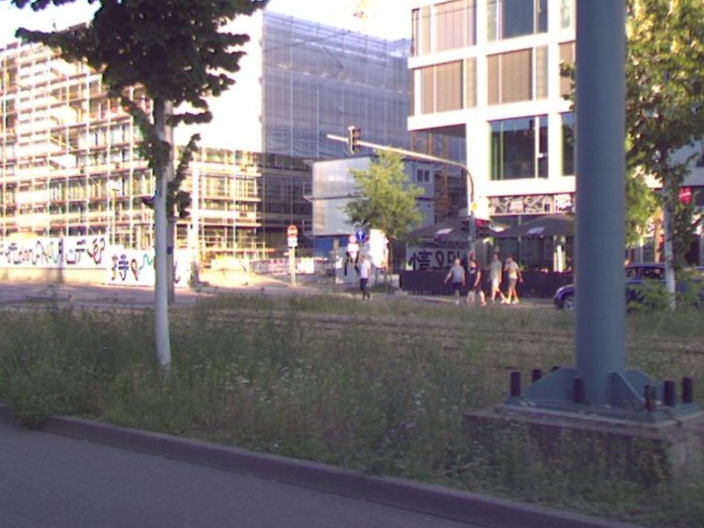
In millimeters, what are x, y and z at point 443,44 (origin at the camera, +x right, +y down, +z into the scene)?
(4825, -11109, 50693)

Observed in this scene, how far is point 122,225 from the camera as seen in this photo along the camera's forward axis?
7672cm

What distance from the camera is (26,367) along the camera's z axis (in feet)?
32.0

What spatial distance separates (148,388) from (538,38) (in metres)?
40.9

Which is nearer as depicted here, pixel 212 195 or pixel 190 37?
pixel 190 37

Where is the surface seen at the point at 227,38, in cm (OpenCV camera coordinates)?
(-119, -214, 961)

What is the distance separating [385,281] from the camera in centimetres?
4890

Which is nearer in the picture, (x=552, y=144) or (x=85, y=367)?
(x=85, y=367)

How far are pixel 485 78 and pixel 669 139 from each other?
105 ft

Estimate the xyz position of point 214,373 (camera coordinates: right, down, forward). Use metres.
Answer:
(-1.27, 0.99, 9.32)

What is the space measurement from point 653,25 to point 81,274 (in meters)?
52.8

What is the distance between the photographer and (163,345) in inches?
386

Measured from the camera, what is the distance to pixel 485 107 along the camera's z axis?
48.8 metres

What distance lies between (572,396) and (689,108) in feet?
34.3

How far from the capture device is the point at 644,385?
240 inches

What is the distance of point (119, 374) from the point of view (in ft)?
29.8

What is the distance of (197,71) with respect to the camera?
9816mm

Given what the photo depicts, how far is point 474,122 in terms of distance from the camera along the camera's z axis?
49.0 m

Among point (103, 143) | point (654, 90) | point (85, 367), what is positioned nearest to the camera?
point (85, 367)

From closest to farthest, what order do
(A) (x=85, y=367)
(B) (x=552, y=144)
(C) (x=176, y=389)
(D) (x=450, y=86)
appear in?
(C) (x=176, y=389) < (A) (x=85, y=367) < (B) (x=552, y=144) < (D) (x=450, y=86)

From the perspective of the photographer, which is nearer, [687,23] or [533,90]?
[687,23]

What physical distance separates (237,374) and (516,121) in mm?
40506

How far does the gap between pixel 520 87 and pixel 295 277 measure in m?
24.5
